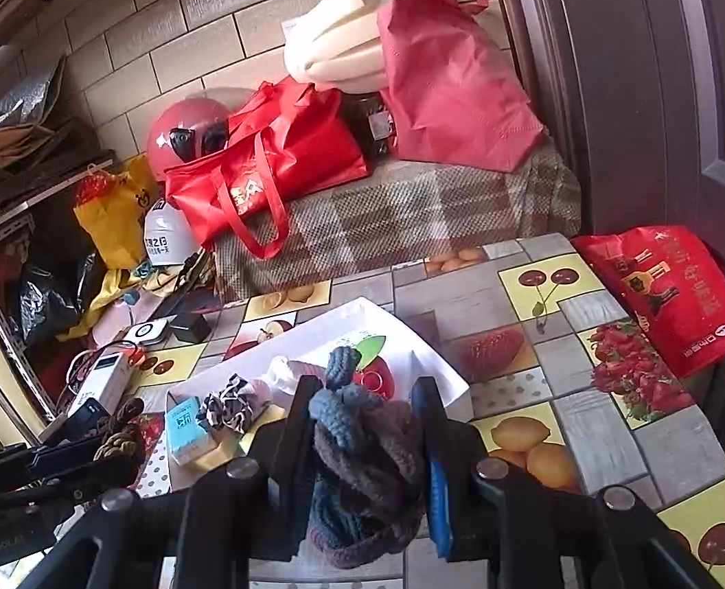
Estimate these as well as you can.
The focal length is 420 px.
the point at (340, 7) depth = 0.654 metres
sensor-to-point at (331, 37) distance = 0.698 metres
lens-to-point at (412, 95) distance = 0.673 metres
